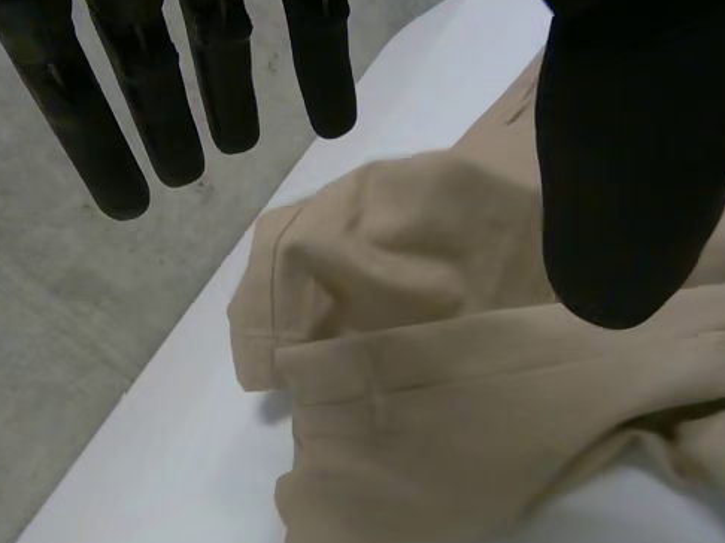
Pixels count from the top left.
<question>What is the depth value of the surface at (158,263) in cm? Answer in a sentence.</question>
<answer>Measured from the camera, the surface at (158,263) is 61.7 cm away.</answer>
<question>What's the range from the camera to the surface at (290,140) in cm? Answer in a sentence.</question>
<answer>The distance between the lens and the surface at (290,140) is 75.9 cm.</answer>
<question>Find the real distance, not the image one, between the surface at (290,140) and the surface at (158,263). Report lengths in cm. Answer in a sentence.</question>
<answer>The direct distance between the surface at (290,140) and the surface at (158,263) works out to 24.8 cm.</answer>
